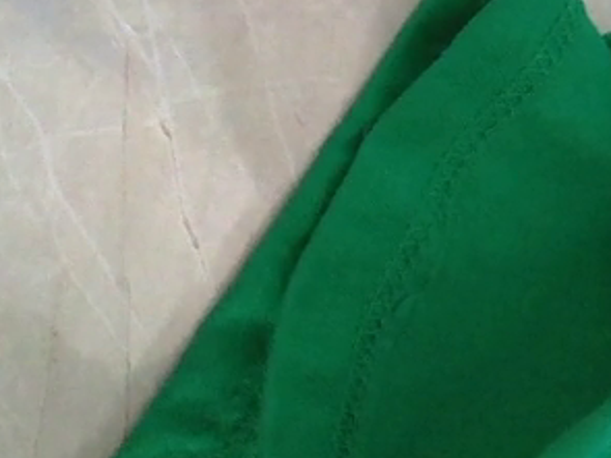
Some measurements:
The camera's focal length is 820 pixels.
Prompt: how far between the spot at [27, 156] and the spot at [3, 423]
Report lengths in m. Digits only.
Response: 0.035

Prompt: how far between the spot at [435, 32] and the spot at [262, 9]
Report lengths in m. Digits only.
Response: 0.033

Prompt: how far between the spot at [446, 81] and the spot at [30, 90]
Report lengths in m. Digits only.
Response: 0.065

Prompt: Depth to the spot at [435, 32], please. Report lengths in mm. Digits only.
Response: 140

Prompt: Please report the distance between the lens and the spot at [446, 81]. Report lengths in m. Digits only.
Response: 0.134

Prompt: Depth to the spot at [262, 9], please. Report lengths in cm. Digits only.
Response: 12.3

